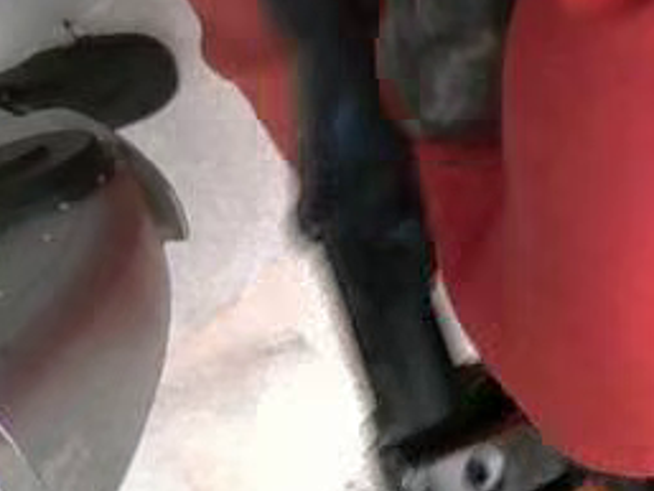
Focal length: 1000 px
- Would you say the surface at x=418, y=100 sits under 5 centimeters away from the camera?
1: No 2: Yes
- 1
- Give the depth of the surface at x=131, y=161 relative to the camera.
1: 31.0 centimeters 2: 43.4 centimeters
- 2
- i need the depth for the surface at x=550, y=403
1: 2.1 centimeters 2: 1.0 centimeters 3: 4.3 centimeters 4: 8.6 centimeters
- 4
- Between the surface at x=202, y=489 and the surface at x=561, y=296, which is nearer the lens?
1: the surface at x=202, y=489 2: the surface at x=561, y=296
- 2
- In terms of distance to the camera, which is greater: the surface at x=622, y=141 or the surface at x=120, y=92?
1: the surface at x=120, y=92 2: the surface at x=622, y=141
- 1
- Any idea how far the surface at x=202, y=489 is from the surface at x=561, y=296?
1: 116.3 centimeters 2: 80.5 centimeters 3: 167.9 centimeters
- 2
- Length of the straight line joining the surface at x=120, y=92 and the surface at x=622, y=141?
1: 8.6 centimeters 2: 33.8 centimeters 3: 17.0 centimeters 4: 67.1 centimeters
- 4
